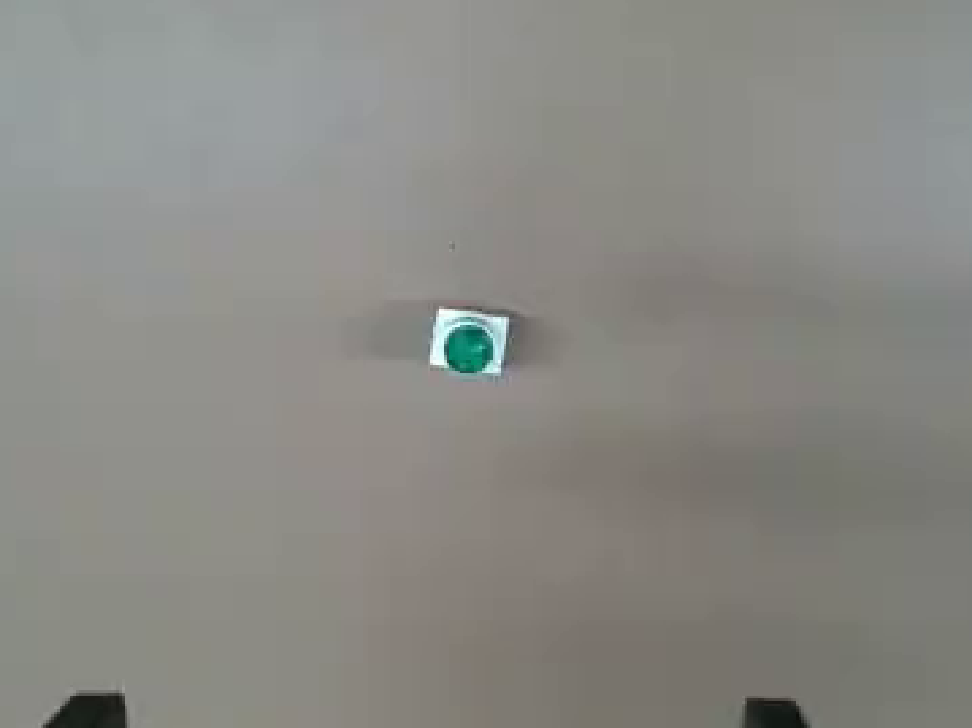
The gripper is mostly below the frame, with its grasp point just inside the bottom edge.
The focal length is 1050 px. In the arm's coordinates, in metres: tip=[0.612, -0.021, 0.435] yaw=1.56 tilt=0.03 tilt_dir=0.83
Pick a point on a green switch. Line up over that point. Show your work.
Green switch: at (469, 342)
Going straight down, the gripper lands at: (473, 370)
Error right in the picture ≈ -0.002 m
Error up in the picture ≈ 0.012 m
Picture right, in the arm's axes = (cos(yaw), sin(yaw)) = (cos(1.56), sin(1.56)) = (0.011, 1.000)
Picture up, in the arm's axes = (-sin(yaw), cos(yaw)) = (-1.000, 0.011)
Move = error right · picture right + error up · picture up = -0.002 · (0.011, 1.000) + 0.012 · (-1.000, 0.011) = (-0.012, -0.002) m
Goal = tip + move = (0.612, -0.021) + (-0.012, -0.002) = (0.600, -0.023) m
Length of the move = √((-0.012)² + (-0.002)²) = 0.012 m
Lined up before the move (within 0.02 m)? 0.012 < 0.02, so yes
